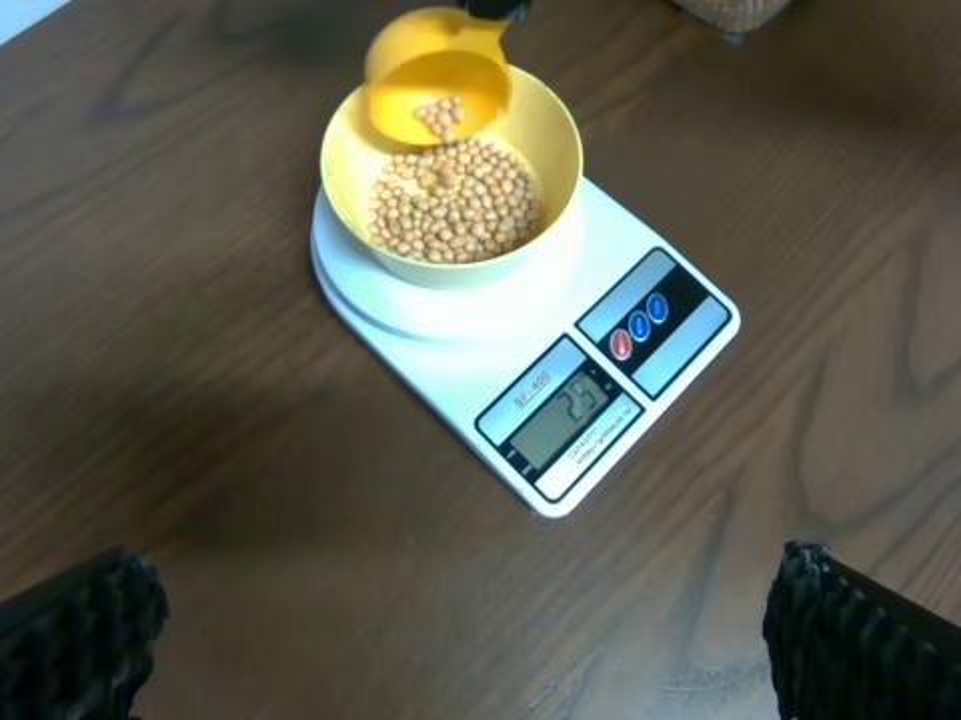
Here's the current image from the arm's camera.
The axial distance from the jaws to the bright yellow scoop near column 435, row 57 is 0.228 m.
The fingertips would draw level with the pale yellow-green bowl near column 537, row 131 after a forward move of 0.265 m.
The fingertips would draw level with the white scale near column 551, row 359 after a forward move of 0.220 m.
To point right at the pale yellow-green bowl near column 537, row 131, I need to shift 0.033 m right and 0.033 m up.
From the hand's current position, the bright yellow scoop near column 435, row 57 is to the left.
The lateral offset of the white scale near column 551, row 359 from the gripper fingertips is 0.041 m right.
